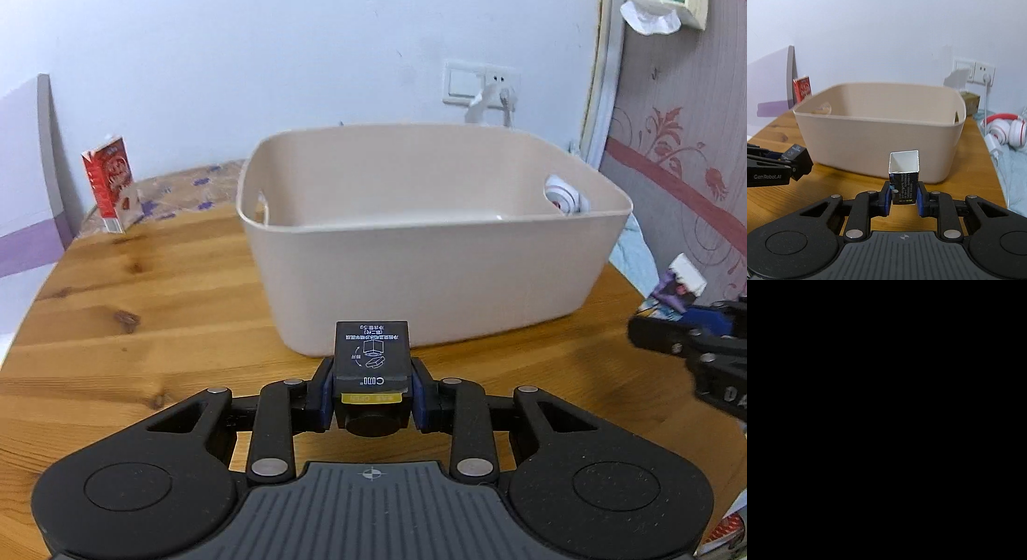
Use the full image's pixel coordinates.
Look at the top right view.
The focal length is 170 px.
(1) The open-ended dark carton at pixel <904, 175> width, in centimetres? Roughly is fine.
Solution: 2 centimetres
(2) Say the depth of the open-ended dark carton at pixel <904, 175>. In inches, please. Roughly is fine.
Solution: 5 inches
